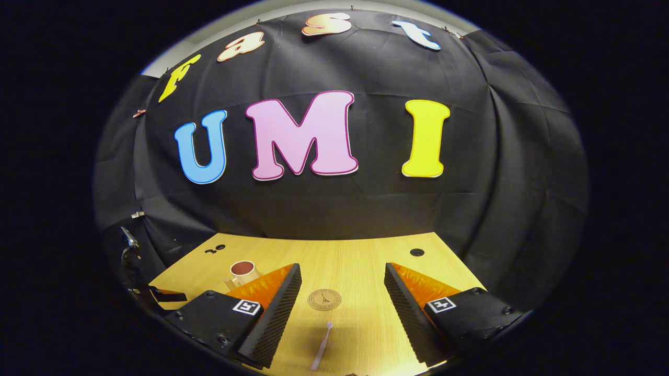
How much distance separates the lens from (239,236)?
0.69 meters

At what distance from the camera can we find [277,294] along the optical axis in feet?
0.30

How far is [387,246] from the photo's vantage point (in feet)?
1.90

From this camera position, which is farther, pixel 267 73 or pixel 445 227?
pixel 445 227

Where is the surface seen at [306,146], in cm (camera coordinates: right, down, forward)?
(-9.1, -16.4, 50.3)

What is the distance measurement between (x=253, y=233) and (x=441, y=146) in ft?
2.82

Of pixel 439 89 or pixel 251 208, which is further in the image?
pixel 251 208

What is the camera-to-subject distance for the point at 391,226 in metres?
0.62

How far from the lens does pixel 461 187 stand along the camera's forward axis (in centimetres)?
52.3

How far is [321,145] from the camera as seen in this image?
502 mm

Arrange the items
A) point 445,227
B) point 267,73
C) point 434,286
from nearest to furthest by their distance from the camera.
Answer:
point 434,286 → point 267,73 → point 445,227

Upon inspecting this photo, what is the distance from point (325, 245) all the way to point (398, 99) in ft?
2.15

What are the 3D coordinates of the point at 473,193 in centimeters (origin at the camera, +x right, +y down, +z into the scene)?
(56.4, 0.4, 52.0)

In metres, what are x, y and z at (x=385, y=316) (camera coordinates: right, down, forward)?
(0.115, 0.324, 0.274)

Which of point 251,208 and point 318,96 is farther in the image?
point 251,208

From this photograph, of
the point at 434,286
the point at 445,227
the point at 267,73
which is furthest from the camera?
the point at 445,227

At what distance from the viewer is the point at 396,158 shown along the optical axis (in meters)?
0.51

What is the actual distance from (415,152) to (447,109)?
240mm

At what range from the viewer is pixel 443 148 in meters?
0.48

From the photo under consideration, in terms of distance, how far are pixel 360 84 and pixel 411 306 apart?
1.936ft

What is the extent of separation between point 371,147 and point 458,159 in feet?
1.13

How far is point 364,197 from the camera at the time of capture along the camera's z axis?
0.57m

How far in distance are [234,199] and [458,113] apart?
3.133 feet
